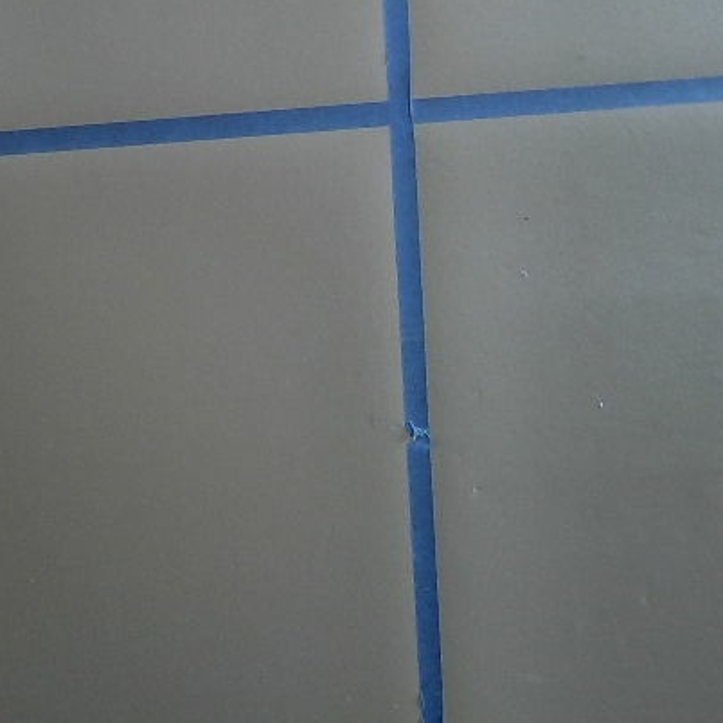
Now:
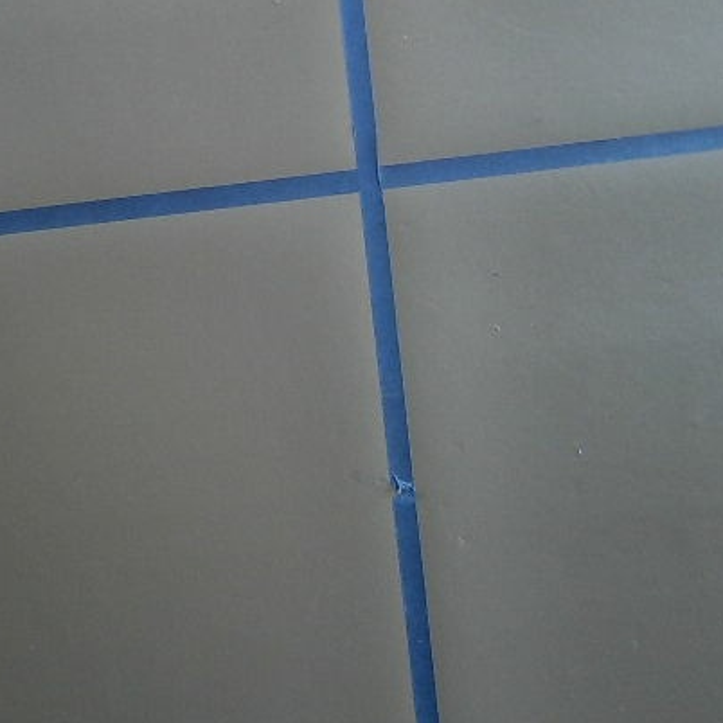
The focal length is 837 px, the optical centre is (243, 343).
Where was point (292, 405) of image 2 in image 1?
[308, 345]
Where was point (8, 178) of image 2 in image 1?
[21, 95]
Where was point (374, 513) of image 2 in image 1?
[387, 459]
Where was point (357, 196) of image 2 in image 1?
[386, 130]
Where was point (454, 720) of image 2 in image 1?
[456, 669]
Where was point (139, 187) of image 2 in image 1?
[159, 111]
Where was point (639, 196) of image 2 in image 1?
[680, 143]
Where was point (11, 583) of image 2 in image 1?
[13, 515]
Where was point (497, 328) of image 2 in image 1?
[524, 274]
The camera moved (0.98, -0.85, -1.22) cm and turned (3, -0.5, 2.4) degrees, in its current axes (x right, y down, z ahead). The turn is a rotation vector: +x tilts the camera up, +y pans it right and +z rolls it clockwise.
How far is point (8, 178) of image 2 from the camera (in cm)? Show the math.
Match in image 1: (21, 95)
Lens distortion: small
With the camera's turn undone = (21, 95) rotated by (-3, 0.5, -2.4) degrees = (23, 152)
Shift in y = 152 - 178 = -26 px
Pixels from centre = 152 - 343 = -191 px
Depth = (focal length · move down - pixels from centre · move ahead) / shift = (837 · (-0.85) - (-191) · (-1.22)) / (-26) = (-711.45 - 233.02) / (-26) = -944.47 / (-26) = 36.3 cm
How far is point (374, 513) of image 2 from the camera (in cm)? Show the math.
Match in image 1: (387, 459)
Lens distortion: small
With the camera's turn undone = (387, 459) rotated by (-3, 0.5, -2.4) degrees = (401, 498)
Shift in x = 401 - 374 = 27 px
Pixels from centre = 401 - 243 = 158 px
Depth = (focal length · move right - pixels from centre · move ahead) / shift = (837 · 0.98 - 158 · (-1.22)) / 27 = (820.26 - (-192.76)) / 27 = 1013.02 / 27 = 37.5 cm
